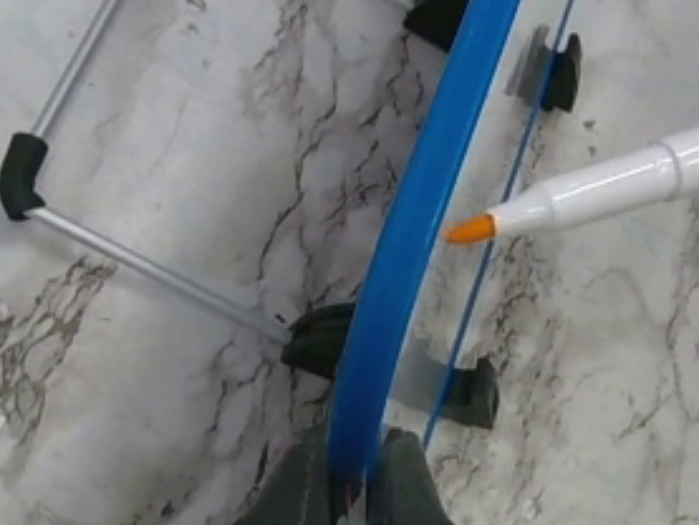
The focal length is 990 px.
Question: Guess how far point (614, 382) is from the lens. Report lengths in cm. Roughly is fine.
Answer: It's about 37 cm away.

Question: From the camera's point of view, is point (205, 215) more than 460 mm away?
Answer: no

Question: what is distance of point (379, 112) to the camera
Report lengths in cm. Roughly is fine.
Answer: 37 cm.

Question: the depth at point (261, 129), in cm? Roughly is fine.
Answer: 35 cm.

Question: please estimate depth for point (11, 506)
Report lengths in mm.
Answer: The depth is 274 mm.

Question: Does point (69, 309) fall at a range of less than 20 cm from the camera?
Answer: no

